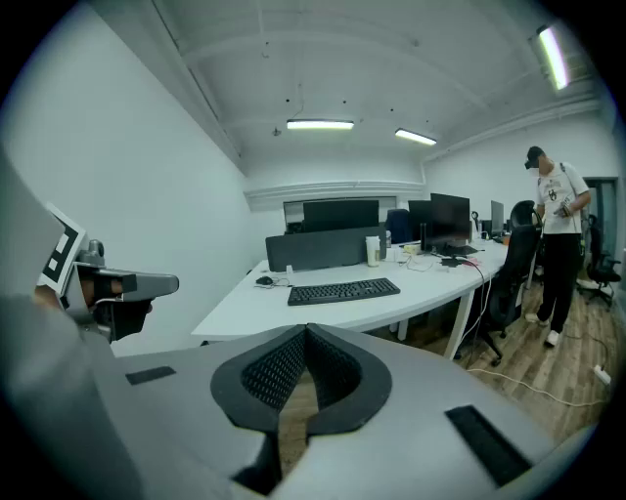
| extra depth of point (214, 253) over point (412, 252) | 55 centimeters |
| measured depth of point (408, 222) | 182 centimeters |
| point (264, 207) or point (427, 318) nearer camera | point (427, 318) |
